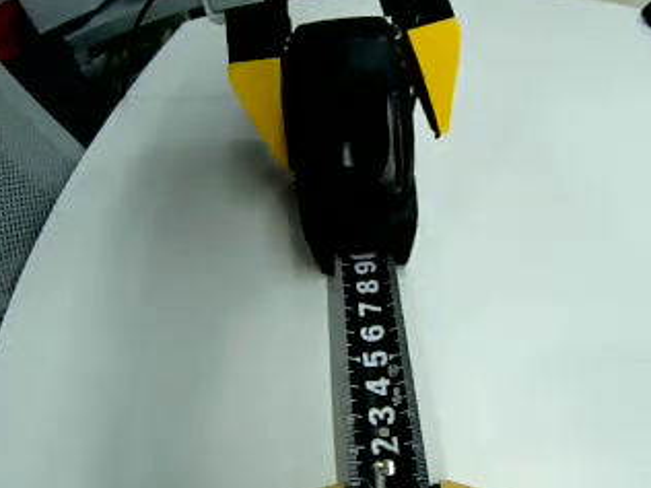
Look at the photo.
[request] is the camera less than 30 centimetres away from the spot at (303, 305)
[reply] yes
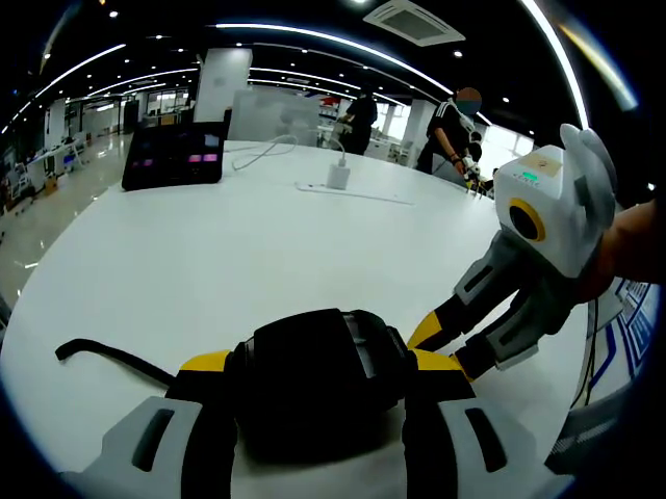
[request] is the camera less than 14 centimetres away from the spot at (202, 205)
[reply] no
